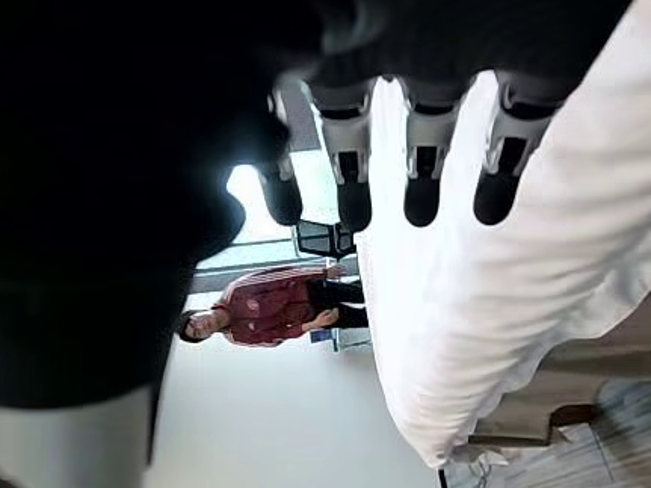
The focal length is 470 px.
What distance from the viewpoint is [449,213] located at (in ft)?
1.41

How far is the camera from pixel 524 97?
9.8 centimetres

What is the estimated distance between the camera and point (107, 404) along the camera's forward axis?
65mm

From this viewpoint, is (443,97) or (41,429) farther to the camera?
(443,97)

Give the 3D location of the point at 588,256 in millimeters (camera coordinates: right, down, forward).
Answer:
(189, 9, 335)

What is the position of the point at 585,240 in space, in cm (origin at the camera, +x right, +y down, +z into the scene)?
(18.0, -0.2, 32.5)

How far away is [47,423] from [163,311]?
0.80 inches

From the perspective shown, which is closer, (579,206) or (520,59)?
(520,59)

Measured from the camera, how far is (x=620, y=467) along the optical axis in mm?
1036

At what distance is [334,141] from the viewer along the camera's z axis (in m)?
0.15

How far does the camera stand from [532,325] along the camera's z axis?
16.96 inches

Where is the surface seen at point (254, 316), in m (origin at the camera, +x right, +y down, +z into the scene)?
(-0.287, 0.296, 1.928)

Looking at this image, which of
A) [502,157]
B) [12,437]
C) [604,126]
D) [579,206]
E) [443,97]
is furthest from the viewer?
[579,206]

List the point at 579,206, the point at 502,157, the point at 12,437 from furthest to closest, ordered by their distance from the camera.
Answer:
the point at 579,206 → the point at 502,157 → the point at 12,437

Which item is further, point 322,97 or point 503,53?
point 322,97

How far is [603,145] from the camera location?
274 mm

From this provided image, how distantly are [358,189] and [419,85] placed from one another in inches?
2.84

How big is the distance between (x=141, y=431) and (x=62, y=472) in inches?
0.43

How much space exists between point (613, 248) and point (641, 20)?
15.1 cm

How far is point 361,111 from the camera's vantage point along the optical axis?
0.449ft

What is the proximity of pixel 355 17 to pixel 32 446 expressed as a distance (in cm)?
7.3

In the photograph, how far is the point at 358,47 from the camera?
0.08 m
